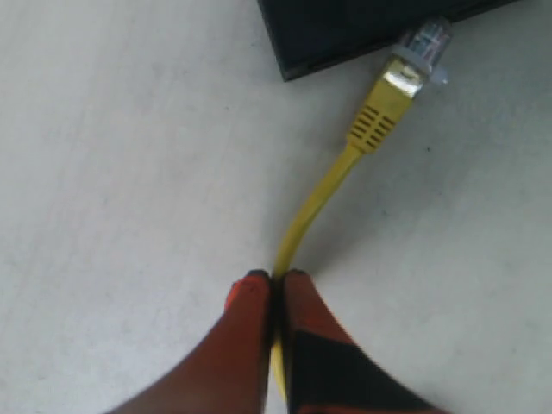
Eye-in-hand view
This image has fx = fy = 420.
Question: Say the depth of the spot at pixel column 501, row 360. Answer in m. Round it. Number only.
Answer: 0.14

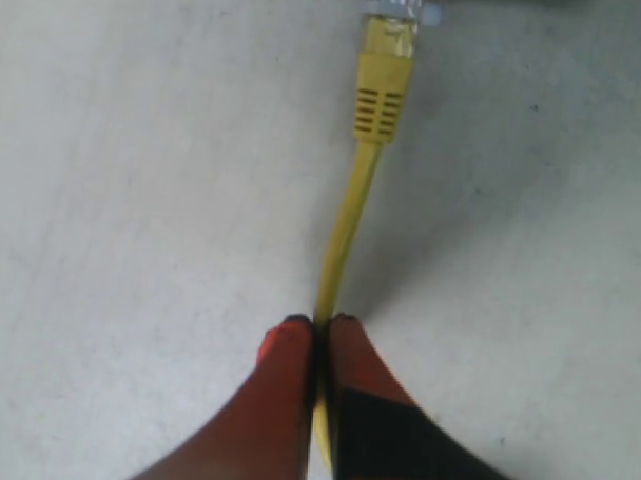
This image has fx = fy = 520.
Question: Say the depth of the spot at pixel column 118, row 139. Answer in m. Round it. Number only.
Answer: 0.13

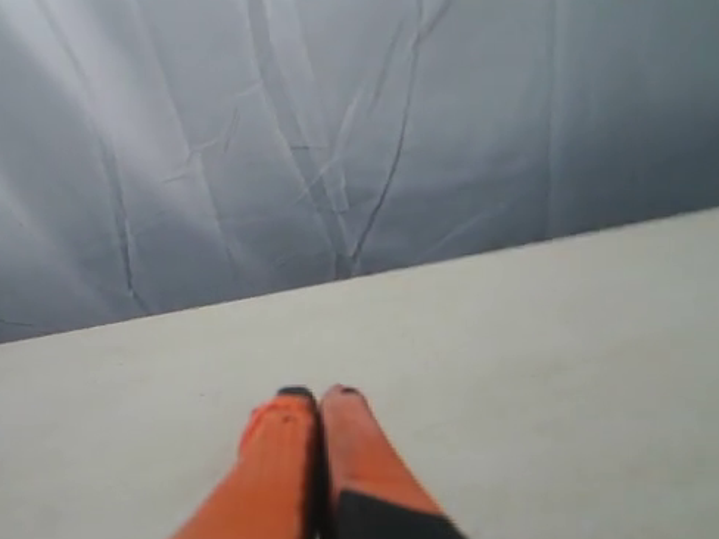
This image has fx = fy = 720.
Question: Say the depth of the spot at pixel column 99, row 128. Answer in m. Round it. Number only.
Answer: 0.75

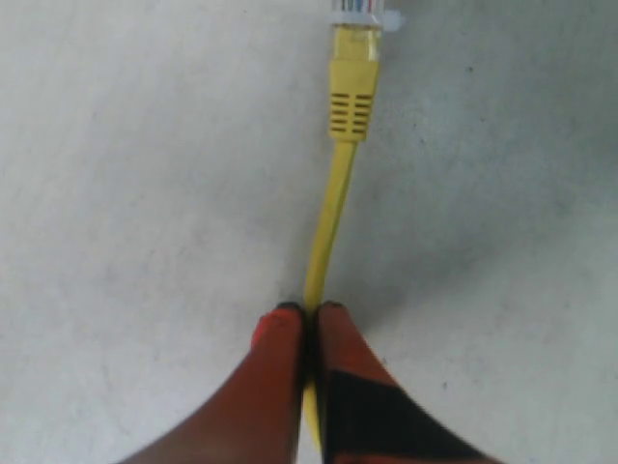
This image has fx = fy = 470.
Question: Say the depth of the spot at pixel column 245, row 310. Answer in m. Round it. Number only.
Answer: 0.13

